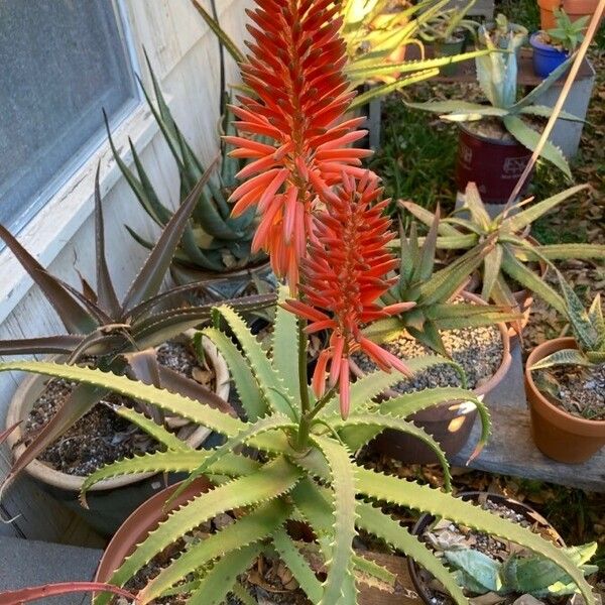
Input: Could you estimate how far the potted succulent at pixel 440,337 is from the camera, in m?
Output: About 1.750 meters.
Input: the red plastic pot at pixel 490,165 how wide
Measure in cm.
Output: Maybe 19.9 centimeters.
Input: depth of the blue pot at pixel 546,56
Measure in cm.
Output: I'd estimate 262.5 centimeters.
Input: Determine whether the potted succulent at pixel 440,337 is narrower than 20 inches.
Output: Yes.
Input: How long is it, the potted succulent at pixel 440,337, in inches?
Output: That's around 18.0 inches.
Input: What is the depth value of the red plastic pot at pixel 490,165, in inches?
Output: About 95.5 inches.
